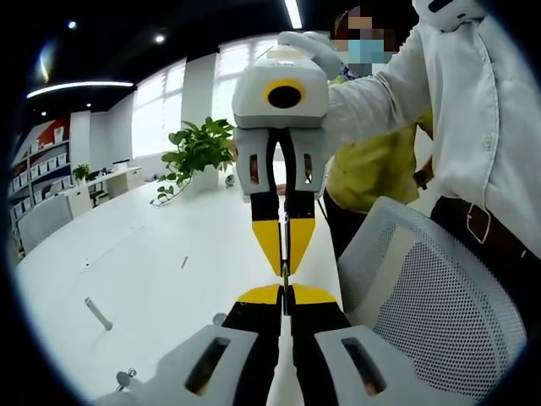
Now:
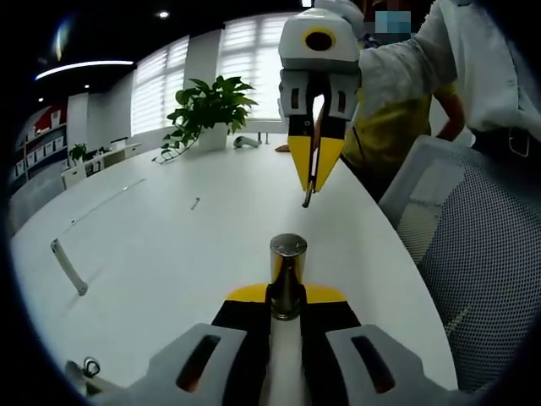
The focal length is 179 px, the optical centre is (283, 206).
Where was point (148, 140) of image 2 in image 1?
[149, 164]
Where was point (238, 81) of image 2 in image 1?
[225, 123]
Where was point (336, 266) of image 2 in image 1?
hidden
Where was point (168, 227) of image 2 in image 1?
[165, 285]
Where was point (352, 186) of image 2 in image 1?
[321, 239]
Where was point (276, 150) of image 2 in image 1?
hidden
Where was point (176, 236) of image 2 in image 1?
[170, 293]
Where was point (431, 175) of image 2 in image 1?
[383, 243]
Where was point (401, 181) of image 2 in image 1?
[359, 243]
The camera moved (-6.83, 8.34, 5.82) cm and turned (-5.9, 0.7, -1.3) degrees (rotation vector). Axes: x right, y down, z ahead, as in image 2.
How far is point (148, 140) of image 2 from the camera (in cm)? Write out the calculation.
In image 1: (149, 164)
Lens distortion: too large to triangulate
Estimated depth ≈ 260.9 cm
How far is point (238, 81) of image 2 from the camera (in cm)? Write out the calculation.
In image 1: (225, 123)
Lens distortion: too large to triangulate
Estimated depth ≈ 61.9 cm
